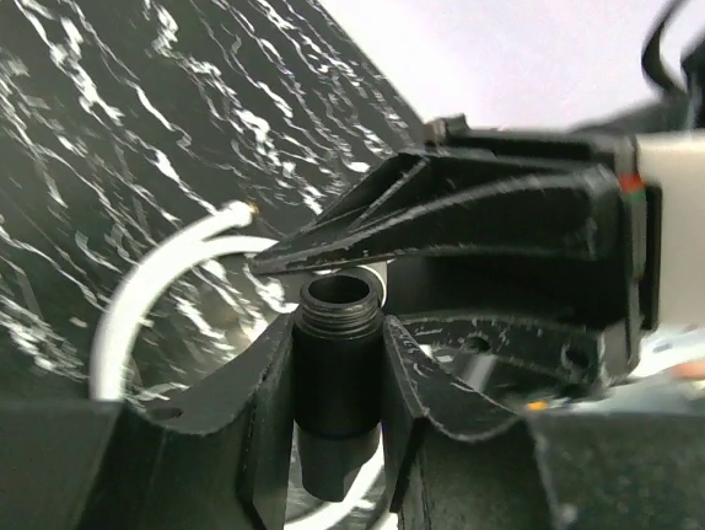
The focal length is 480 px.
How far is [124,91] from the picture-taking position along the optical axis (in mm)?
462

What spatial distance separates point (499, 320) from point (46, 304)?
1.122ft

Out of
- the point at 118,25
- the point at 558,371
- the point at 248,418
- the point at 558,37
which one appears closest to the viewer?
the point at 248,418

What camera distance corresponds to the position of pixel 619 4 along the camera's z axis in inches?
22.79

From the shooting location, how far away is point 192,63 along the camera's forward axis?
0.522 meters

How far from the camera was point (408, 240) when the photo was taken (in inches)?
6.19

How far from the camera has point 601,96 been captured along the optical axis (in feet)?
2.122

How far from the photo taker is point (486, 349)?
166mm

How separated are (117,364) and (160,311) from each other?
6.5 cm

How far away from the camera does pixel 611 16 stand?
590 mm

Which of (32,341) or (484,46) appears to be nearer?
(32,341)

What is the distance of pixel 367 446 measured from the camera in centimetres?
13.5

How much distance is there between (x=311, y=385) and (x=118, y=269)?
32.7 cm

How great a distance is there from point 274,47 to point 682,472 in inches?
25.70

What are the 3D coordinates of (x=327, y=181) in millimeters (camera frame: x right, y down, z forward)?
(-30, -98, 562)

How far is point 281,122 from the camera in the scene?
22.05 inches

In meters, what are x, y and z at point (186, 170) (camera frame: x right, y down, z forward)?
(-0.163, -0.093, 0.465)

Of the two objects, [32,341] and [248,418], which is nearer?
[248,418]

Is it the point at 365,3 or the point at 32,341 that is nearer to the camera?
the point at 32,341

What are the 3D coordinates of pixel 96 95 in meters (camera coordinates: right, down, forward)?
(-0.242, -0.160, 0.444)

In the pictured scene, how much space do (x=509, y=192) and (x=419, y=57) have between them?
673 millimetres

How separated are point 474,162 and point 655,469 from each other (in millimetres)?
139

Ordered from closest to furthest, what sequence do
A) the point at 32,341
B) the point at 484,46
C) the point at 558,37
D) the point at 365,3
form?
the point at 32,341
the point at 558,37
the point at 484,46
the point at 365,3
